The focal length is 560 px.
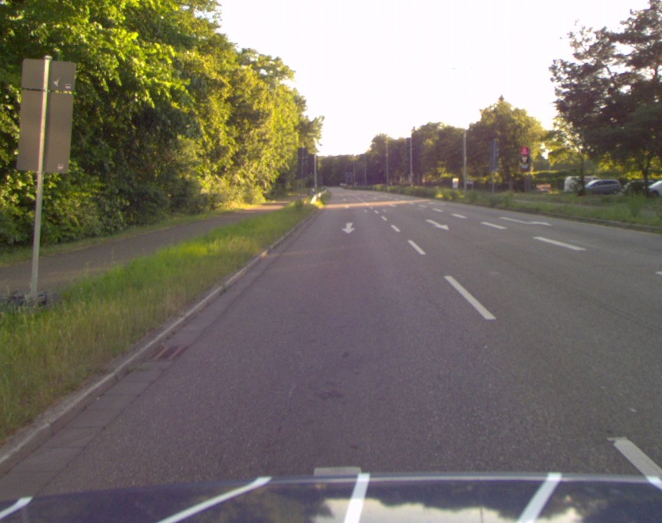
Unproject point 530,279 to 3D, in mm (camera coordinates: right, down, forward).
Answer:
(3338, 282, 9256)

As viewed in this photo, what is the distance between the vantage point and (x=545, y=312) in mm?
7049

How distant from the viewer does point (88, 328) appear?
5857 millimetres

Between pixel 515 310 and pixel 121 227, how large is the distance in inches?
554

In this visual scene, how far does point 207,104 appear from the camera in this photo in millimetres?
27841

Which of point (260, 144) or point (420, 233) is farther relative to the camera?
point (260, 144)

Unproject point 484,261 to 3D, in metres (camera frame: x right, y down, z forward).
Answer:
(3.19, -0.02, 11.49)

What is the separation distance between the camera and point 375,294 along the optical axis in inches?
343

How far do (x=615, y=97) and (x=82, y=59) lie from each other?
33.0 metres

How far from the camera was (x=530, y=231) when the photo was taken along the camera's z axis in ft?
56.2

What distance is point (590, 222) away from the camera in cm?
1852

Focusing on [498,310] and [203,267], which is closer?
[498,310]

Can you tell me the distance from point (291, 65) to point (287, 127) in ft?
37.1

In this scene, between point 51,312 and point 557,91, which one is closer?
point 51,312

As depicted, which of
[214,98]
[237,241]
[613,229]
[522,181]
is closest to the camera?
[237,241]

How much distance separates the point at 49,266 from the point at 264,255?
4393 millimetres

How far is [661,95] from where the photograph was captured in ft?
126

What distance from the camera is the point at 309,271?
11.2 metres

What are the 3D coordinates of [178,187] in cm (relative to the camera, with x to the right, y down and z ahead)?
(-609, -308, 2319)

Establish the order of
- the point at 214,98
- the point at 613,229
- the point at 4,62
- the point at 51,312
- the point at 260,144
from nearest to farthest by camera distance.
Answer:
the point at 51,312 → the point at 4,62 → the point at 613,229 → the point at 214,98 → the point at 260,144

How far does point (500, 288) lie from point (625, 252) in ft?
15.9

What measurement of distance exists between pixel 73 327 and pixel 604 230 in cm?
1549

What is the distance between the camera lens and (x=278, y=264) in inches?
487
